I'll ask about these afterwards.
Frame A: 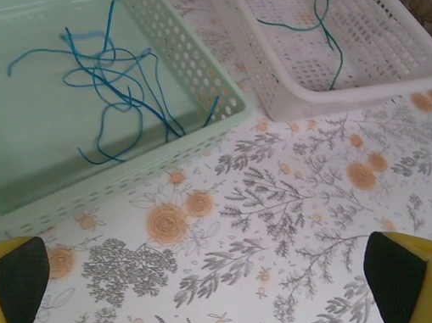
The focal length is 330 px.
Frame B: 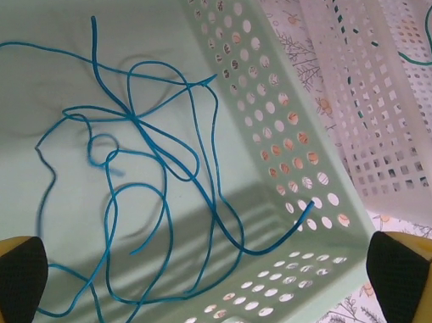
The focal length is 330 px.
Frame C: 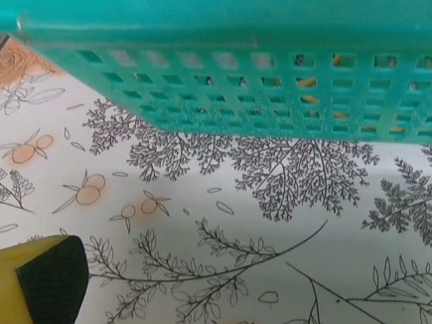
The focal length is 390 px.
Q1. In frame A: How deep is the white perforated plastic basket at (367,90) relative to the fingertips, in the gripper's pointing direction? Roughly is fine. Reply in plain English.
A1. Around 27 cm forward.

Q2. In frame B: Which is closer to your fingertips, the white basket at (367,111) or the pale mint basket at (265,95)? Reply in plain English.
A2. Closer one's the pale mint basket.

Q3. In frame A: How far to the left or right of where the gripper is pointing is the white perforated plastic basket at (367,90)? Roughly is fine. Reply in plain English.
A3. Roughly 18 cm to the right.

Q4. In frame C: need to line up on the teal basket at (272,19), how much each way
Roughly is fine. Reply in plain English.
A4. Translate 0 cm to the left and 6 cm up.

